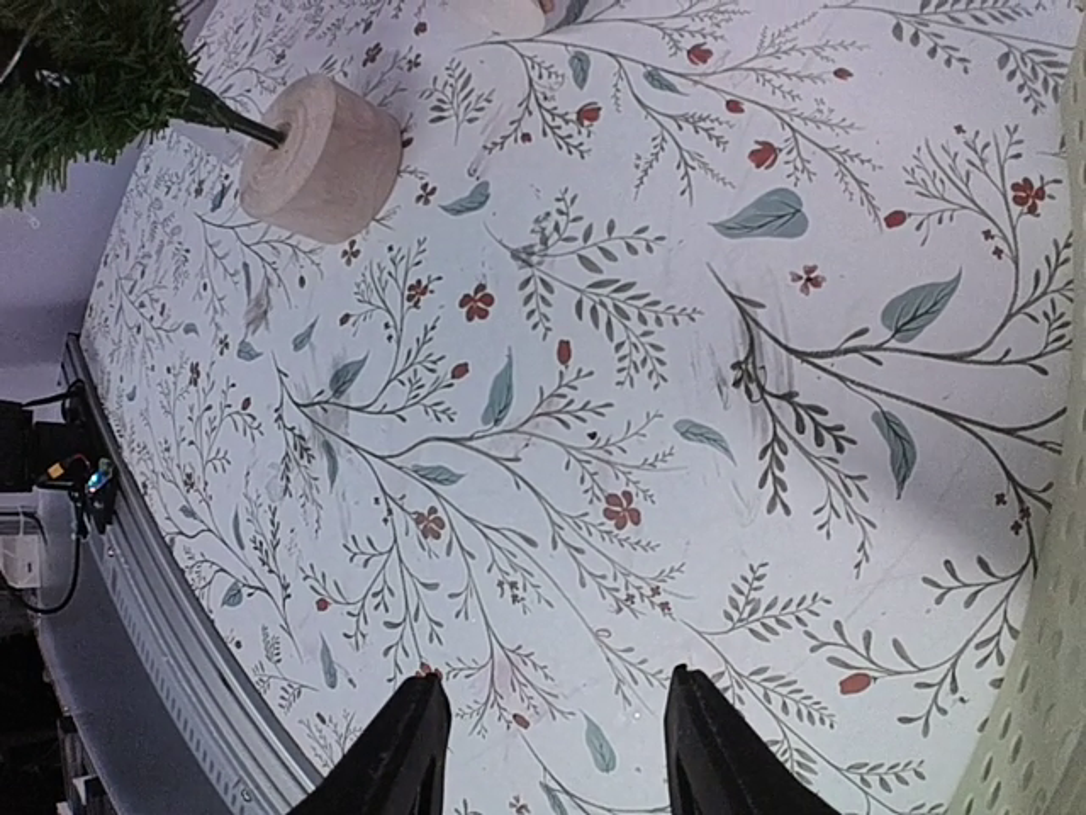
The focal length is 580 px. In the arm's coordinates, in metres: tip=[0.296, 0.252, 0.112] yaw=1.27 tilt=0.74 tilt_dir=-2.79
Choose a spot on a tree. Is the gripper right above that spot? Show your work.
Tree: at (95, 72)
Spot straight below the gripper: (703, 588)
Gap right in the image ≈ -0.152 m
Gap up in the image ≈ 0.181 m
Image right, in the arm's axes = (cos(yaw), sin(yaw)) = (cos(1.27), sin(1.27)) = (0.296, 0.955)
Image up, in the arm's axes = (-sin(yaw), cos(yaw)) = (-0.955, 0.296)
Move = gap right × image right + gap up × image up = -0.152 × (0.296, 0.955) + 0.181 × (-0.955, 0.296) = (-0.218, -0.092) m
New position = tip + move = (0.296, 0.252) + (-0.218, -0.092) = (0.078, 0.160) m
Distance to move = √((-0.218)² + (-0.092)²) = 0.237 m
Lined up (within 0.02 m)? 0.237 ≥ 0.02, so no
